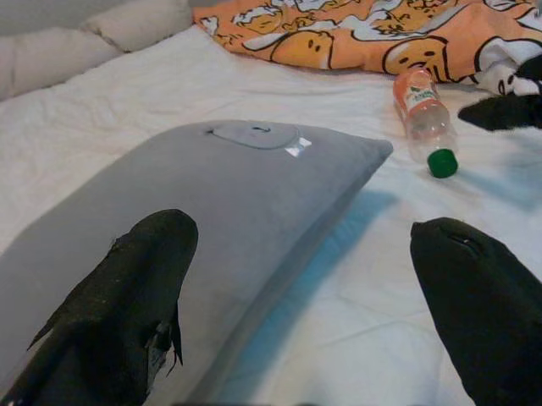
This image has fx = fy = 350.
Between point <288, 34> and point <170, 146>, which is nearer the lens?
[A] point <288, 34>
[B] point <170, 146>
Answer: [B] point <170, 146>
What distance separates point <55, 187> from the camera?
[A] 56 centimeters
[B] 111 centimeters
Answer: [A] 56 centimeters
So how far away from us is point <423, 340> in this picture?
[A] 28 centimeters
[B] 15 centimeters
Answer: [A] 28 centimeters
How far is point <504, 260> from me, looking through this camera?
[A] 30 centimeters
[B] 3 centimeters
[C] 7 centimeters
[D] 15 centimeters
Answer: [C] 7 centimeters
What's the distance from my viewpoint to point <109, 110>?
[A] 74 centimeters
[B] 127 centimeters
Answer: [A] 74 centimeters
